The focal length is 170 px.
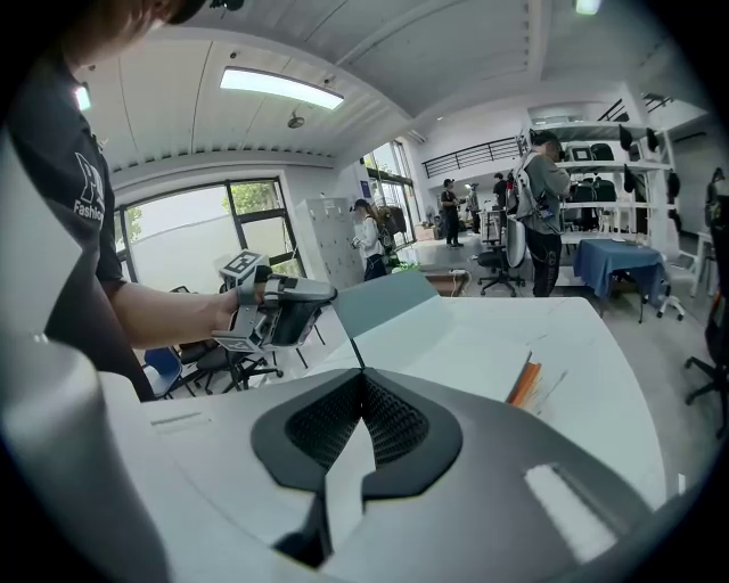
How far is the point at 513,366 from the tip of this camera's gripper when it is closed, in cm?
23.4

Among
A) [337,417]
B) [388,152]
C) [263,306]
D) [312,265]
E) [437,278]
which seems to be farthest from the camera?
[388,152]

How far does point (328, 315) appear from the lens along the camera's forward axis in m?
2.628

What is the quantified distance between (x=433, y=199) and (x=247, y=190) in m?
5.330

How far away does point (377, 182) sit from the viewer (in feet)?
14.506

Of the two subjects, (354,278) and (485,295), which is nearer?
(485,295)

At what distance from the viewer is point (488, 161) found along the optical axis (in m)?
4.356

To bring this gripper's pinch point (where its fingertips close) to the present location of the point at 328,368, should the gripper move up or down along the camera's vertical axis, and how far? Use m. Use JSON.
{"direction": "down", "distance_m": 0.159}

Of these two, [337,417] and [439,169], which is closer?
[337,417]

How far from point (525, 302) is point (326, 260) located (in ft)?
8.806

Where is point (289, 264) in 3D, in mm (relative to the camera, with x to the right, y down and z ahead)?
(-1454, -416, 3116)

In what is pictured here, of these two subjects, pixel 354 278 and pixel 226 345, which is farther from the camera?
pixel 354 278

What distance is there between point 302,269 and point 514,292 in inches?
134.46

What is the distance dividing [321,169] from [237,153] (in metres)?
1.673

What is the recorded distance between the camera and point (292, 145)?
231.0cm

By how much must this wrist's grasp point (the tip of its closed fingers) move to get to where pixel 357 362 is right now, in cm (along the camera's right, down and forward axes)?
(-1.6, 13.9, 30.5)

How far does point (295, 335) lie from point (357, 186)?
172.63 inches

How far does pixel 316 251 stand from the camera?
2.748 m

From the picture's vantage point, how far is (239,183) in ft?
7.416

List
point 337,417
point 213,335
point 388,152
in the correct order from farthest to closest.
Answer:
1. point 388,152
2. point 213,335
3. point 337,417

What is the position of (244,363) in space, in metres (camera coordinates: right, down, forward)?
(-1.259, 0.801, 1.479)

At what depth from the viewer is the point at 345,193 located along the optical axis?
3580 mm

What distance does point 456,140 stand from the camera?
14.420 feet

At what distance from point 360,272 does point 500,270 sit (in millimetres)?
2380

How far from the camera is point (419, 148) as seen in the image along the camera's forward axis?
5011 millimetres

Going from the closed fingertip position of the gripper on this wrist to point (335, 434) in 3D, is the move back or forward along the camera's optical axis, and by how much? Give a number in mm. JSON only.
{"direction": "back", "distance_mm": 33}

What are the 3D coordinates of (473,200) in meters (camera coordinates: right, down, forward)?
(3.118, -2.494, 4.248)
